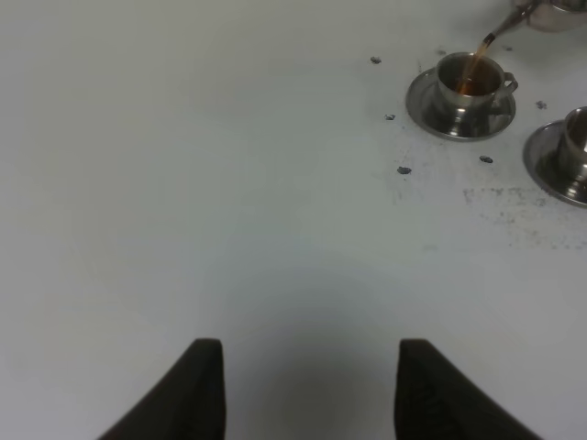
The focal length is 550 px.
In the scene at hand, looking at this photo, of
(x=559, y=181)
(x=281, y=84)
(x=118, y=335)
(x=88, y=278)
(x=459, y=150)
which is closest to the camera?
(x=118, y=335)

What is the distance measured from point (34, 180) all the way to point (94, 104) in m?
0.094

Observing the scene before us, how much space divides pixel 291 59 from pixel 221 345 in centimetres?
29.9

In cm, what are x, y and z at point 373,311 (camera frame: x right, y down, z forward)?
(5.4, 6.3, 40.1)

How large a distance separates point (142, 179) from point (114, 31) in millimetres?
198

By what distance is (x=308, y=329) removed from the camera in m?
0.393

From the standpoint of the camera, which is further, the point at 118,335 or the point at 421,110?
the point at 421,110

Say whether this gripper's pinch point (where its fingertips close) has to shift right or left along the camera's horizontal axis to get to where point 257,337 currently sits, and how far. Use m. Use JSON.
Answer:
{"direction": "left", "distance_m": 0.032}

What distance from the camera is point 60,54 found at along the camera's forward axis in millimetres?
549

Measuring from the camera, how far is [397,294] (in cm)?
40.9

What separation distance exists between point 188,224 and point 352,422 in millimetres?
194

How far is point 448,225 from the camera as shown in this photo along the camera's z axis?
443 millimetres

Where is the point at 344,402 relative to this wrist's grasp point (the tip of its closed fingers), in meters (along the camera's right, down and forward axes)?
(0.027, 0.087, 0.241)

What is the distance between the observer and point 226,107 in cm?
51.2

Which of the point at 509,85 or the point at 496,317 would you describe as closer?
the point at 496,317

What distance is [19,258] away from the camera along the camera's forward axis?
0.422 meters

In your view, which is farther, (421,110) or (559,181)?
(421,110)

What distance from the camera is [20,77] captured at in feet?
1.744

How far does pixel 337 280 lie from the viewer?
0.414 metres

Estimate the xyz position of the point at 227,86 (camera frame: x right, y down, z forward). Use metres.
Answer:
(-0.068, -0.129, 0.527)

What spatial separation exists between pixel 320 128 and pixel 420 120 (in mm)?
90

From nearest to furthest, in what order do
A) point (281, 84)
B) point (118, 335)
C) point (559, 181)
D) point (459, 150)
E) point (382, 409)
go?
point (382, 409) → point (118, 335) → point (559, 181) → point (459, 150) → point (281, 84)

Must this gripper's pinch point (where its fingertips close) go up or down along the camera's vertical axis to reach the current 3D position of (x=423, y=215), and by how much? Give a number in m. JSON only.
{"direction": "up", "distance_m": 0.036}

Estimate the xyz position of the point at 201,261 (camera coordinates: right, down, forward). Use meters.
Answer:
(-0.074, 0.029, 0.422)

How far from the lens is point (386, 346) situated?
0.387m

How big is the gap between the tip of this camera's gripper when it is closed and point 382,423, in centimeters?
25.8

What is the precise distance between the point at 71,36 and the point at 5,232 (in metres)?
0.234
